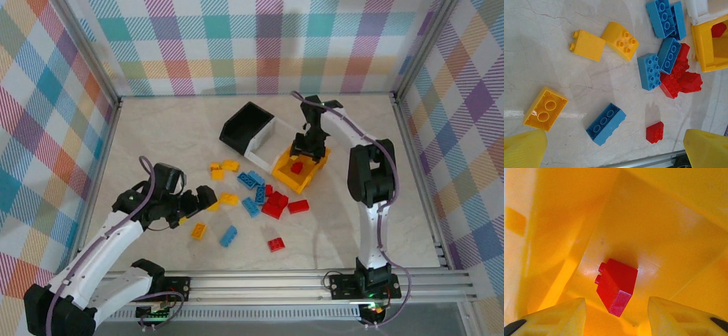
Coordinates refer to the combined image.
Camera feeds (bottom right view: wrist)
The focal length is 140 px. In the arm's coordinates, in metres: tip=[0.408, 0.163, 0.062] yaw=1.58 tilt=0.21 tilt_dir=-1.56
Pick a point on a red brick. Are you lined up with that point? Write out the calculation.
Red brick: pixel (616, 285)
Spot straight below the gripper: (618, 298)
Gap right in the image ≈ -0.001 m
Gap up in the image ≈ 0.009 m
Image right, in the arm's axes = (cos(yaw), sin(yaw)) = (cos(1.58), sin(1.58)) = (-0.009, 1.000)
Image up, in the arm's axes = (-sin(yaw), cos(yaw)) = (-1.000, -0.009)
Move = gap right · image right + gap up · image up = -0.001 · (-0.009, 1.000) + 0.009 · (-1.000, -0.009) = (-0.009, -0.001) m
Target = tip + move = (0.408, 0.163) + (-0.009, -0.001) = (0.399, 0.162) m
Distance to move = √((-0.009)² + (-0.001)²) = 0.009 m
Lined up (within 0.02 m)? 0.009 < 0.02, so yes
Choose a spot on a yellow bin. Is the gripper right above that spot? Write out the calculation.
Yellow bin: pixel (668, 227)
Spot straight below the gripper: (618, 298)
Gap right in the image ≈ 0.032 m
Gap up in the image ≈ 0.043 m
Image right, in the arm's axes = (cos(yaw), sin(yaw)) = (cos(1.58), sin(1.58)) = (-0.009, 1.000)
Image up, in the arm's axes = (-sin(yaw), cos(yaw)) = (-1.000, -0.009)
Move = gap right · image right + gap up · image up = 0.032 · (-0.009, 1.000) + 0.043 · (-1.000, -0.009) = (-0.043, 0.032) m
Target = tip + move = (0.408, 0.163) + (-0.043, 0.032) = (0.365, 0.195) m
Distance to move = √((-0.043)² + 0.032²) = 0.054 m
Lined up (within 0.02 m)? 0.054 ≥ 0.02, so no
